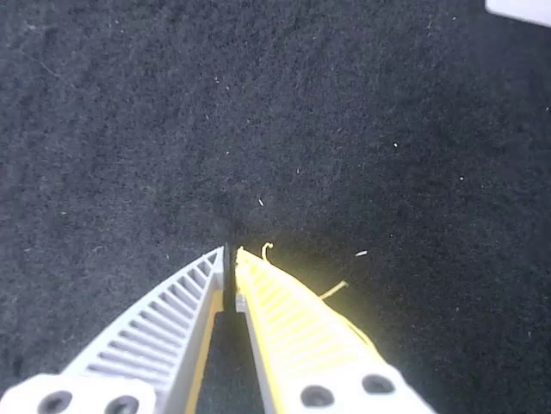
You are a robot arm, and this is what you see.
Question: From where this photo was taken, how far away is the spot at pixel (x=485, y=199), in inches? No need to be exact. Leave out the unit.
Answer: 6

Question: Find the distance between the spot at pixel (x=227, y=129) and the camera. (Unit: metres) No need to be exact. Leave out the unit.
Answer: 0.15

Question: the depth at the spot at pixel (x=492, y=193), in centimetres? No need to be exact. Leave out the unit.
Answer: 16

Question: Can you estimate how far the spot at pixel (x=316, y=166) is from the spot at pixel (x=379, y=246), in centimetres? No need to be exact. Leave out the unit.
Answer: 4

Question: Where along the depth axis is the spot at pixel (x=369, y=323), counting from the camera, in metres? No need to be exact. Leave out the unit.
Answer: 0.15

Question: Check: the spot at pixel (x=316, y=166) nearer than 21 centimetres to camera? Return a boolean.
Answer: true

